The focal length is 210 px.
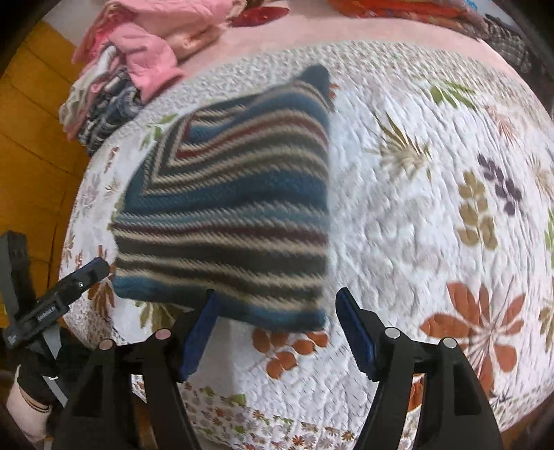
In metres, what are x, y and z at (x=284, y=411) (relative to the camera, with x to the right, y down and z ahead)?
(0.007, 0.166, 0.152)

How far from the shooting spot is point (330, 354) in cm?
16.4

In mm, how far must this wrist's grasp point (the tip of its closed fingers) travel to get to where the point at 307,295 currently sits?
28

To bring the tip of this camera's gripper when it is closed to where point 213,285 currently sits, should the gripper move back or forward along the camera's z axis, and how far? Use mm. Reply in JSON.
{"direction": "forward", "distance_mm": 42}

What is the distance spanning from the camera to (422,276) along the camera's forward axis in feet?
0.519

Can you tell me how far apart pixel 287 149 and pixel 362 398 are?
0.221 metres

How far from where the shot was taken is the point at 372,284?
172mm

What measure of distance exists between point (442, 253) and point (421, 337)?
8.0cm

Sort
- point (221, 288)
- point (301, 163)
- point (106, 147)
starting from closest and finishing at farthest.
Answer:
point (301, 163) < point (221, 288) < point (106, 147)

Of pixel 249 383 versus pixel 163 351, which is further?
pixel 249 383

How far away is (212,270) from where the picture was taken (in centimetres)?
17.2

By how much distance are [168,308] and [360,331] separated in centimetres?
24.3

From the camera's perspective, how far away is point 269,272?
153mm

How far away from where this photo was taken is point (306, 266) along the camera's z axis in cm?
14.6

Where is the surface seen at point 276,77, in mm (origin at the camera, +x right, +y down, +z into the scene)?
(0, -301, 320)

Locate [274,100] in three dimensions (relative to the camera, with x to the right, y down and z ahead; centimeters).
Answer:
(-0.2, -13.0, 17.5)

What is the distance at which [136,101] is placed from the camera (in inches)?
19.10

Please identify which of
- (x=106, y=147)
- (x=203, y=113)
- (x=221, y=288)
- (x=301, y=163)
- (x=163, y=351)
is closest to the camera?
(x=163, y=351)

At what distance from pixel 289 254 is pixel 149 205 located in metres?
0.167

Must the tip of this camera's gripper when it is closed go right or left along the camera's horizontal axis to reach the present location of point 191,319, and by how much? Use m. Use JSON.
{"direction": "left", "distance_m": 0.040}

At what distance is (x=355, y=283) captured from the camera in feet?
0.582

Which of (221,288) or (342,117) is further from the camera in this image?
(342,117)

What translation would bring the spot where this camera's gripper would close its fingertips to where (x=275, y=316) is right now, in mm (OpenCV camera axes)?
(-2, 22, 20)

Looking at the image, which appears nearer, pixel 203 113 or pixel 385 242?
pixel 385 242

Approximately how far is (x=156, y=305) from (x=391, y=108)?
1.362ft

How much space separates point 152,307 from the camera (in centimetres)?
24.9

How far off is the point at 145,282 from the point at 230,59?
22.90 inches
